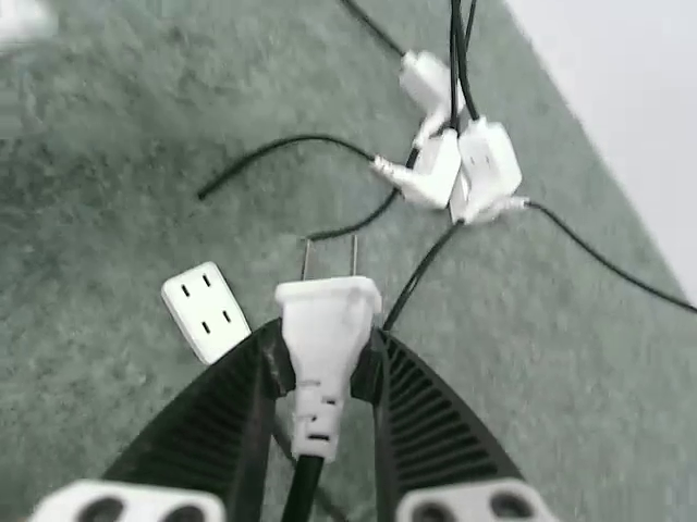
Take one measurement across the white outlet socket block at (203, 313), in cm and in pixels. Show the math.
Real size ≈ 3.2 cm
Edge pixels: (179, 327), (234, 297)
Size in the image = √((234 − 179)² + (327 − 297)²) = 63 px
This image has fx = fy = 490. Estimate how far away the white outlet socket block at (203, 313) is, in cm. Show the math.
Depth = focal length × real size ÷ size in the image = 490 × 3.2 ÷ 63 = 24.9 cm
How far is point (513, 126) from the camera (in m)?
0.427
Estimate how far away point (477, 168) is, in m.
0.342
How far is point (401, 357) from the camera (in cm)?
11.9
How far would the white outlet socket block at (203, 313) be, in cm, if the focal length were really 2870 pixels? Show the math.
Depth = focal length × real size ÷ size in the image = 2870 × 3.2 ÷ 63 = 145.8 cm
